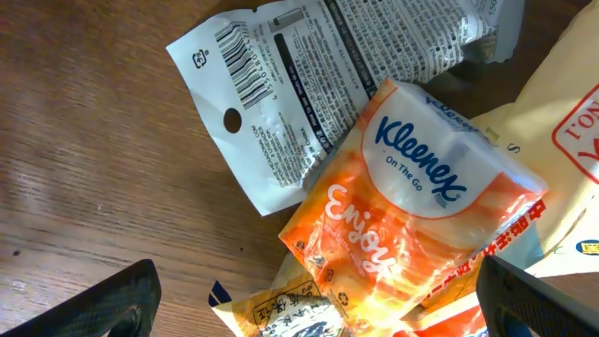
How big is the sideways gap from the hand to the orange Kleenex pack at 420,210, and which way?
Answer: 1.1 inches to the right.
Distance between end-effector fingertips and the white packet at 300,70?
Answer: About 2.9 inches.
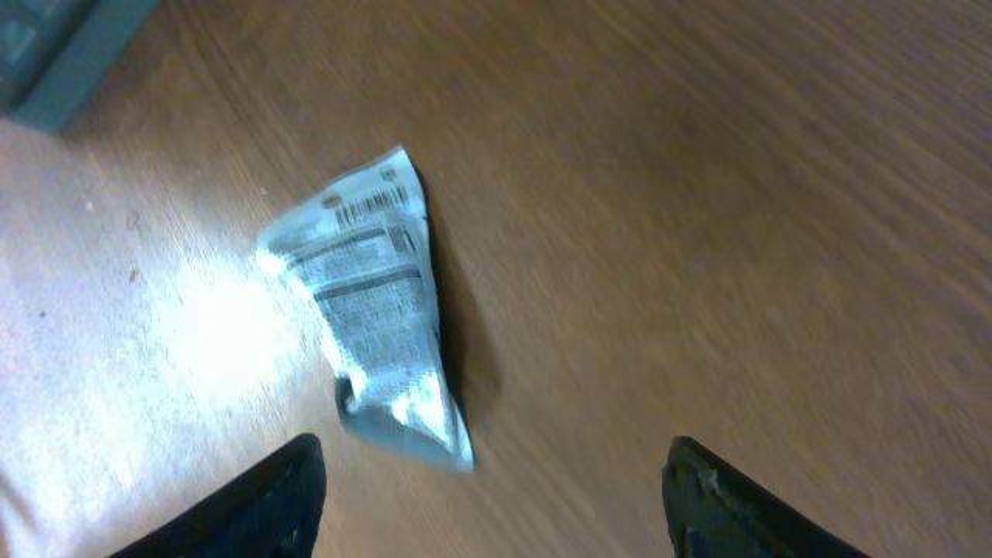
How big is the sideways gap from the hand to the silver packet at 374,303, and which way?
Answer: 1.8 inches to the left.
